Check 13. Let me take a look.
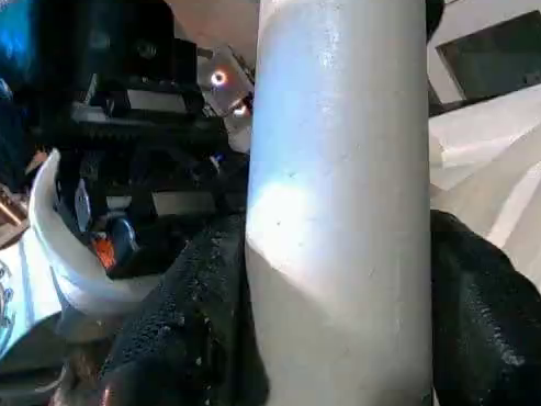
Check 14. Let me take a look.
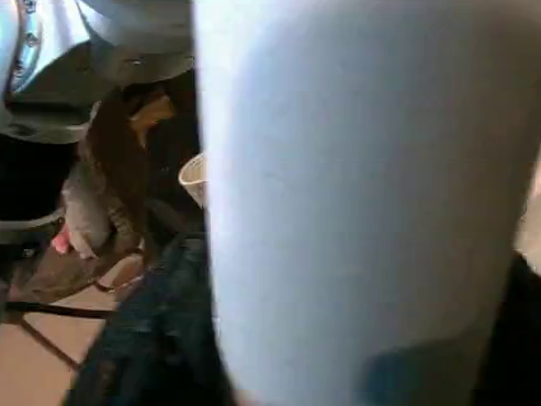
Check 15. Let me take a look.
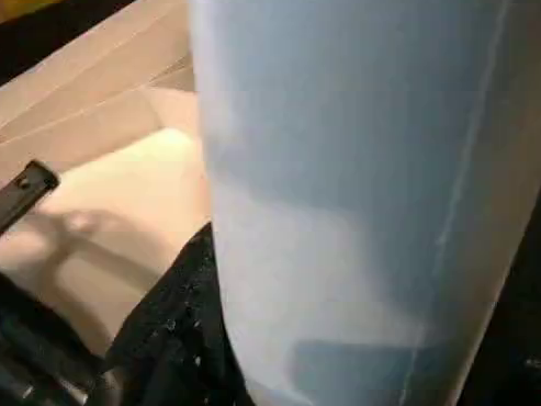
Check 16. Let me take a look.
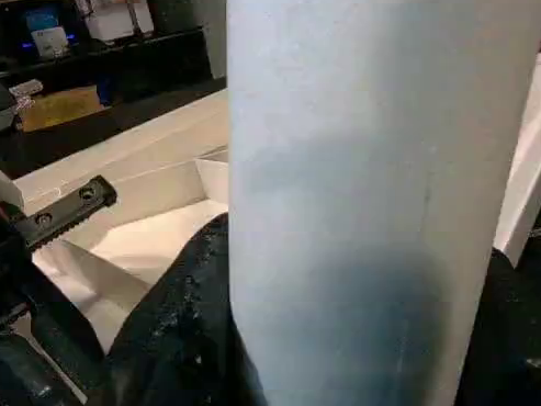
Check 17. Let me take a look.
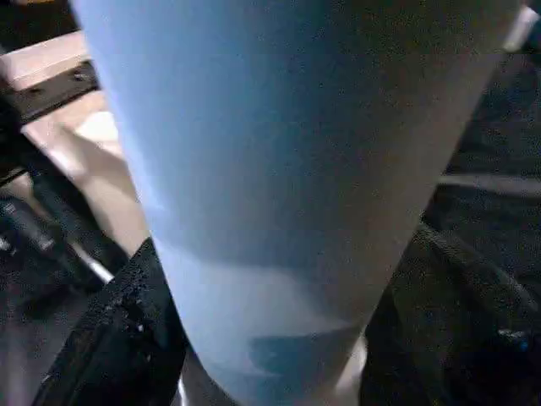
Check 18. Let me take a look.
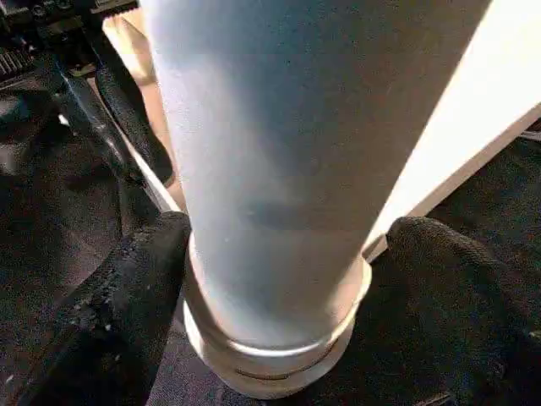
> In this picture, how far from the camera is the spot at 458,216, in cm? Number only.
21.2
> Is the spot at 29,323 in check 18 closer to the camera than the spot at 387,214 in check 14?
nope
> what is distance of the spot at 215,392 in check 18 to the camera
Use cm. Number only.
14.1
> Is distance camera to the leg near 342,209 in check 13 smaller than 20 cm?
yep
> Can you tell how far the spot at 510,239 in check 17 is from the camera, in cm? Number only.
24.5
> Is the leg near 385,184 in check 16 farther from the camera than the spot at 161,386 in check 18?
nope
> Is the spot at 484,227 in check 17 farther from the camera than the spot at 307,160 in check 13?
yep
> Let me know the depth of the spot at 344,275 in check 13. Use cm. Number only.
7.6
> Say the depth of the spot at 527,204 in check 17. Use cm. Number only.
27.5
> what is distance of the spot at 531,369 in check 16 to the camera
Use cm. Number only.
6.1
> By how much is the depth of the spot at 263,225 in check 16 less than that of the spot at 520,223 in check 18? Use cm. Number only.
15.5
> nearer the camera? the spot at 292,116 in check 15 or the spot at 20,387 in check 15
spot at 292,116 in check 15
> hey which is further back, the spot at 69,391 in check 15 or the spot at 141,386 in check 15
spot at 69,391 in check 15
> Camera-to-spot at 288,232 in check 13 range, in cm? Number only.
8.1
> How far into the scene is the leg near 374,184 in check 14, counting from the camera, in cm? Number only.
4.8
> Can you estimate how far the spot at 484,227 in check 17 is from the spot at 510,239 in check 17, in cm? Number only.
1.8
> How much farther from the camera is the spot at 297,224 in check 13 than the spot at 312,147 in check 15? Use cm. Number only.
3.5
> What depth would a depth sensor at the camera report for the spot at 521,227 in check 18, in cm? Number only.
21.4
